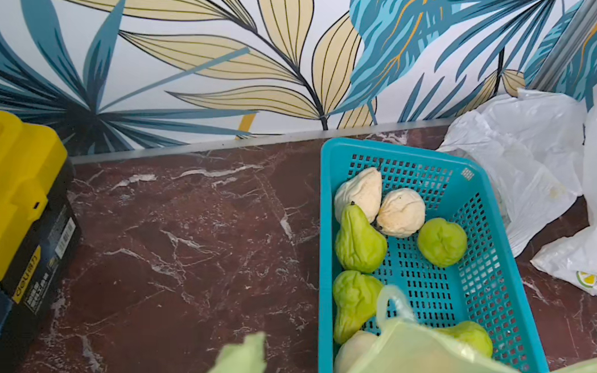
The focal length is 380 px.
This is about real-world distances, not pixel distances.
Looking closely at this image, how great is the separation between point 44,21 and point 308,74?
0.33 meters

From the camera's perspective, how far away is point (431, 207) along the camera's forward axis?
0.62m

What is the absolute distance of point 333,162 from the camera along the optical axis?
0.56 metres

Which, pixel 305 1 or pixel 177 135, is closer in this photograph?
pixel 305 1

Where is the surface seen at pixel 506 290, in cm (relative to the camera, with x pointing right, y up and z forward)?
(27.3, -12.7, 45.3)

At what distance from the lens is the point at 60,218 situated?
0.47 m

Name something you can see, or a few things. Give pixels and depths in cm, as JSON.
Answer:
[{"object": "teal basket", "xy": [326, 221], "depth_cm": 46.8}, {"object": "plain white bag", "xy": [522, 150], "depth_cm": 60.8}]

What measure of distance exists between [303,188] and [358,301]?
0.23m

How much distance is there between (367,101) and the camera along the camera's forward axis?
730mm

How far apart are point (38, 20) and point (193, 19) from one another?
0.518 feet

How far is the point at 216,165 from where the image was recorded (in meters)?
0.64

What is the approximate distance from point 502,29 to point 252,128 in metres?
0.51

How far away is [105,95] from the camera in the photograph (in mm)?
584

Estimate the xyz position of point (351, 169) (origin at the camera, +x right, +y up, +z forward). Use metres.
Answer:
(0.085, 0.023, 0.581)

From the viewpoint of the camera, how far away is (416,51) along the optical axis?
0.68m

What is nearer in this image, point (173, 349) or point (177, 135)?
point (173, 349)

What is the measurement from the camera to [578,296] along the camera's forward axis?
56.3cm

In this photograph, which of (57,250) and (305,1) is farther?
(305,1)
